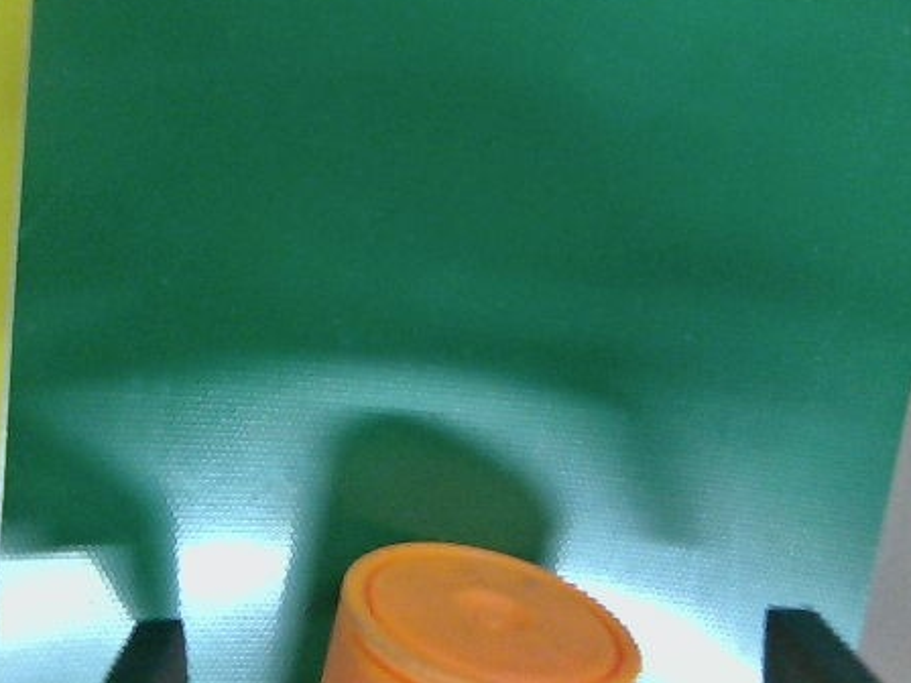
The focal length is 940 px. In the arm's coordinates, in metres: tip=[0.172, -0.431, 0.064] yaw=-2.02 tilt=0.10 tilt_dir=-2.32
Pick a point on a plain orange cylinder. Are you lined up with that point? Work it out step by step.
Plain orange cylinder: at (472, 669)
Going straight down, the gripper lands at: (469, 641)
Offset right in the image ≈ -0.004 m
Offset up in the image ≈ 0.011 m, ignoring height (the point only appears below the landing spot because of the viewpoint)
Image right, in the arm's axes = (cos(yaw), sin(yaw)) = (cos(-2.02), sin(-2.02)) = (-0.434, -0.901)
Image up, in the arm's axes = (-sin(yaw), cos(yaw)) = (0.901, -0.434)
Move = offset right × image right + offset up × image up = -0.004 × (-0.434, -0.901) + 0.011 × (0.901, -0.434) = (0.012, -0.001) m
New position = tip + move = (0.172, -0.431) + (0.012, -0.001) = (0.184, -0.432) m
Length of the move = √(0.012² + (-0.001)²) = 0.012 m
Lined up (within 0.02 m)? 0.012 < 0.02, so yes
